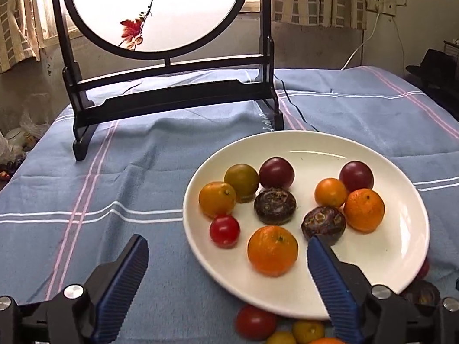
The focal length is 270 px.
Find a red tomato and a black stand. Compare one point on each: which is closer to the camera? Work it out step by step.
Red tomato: pixel (224, 229), depth: about 23.5 cm
Black stand: pixel (162, 17), depth: about 36.0 cm
Comparison: 23.5 < 36.0
Closer: red tomato
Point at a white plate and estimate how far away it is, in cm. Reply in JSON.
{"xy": [395, 259], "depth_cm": 20.7}
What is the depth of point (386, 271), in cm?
20.1
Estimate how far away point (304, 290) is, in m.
0.20
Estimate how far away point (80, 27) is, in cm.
32.5
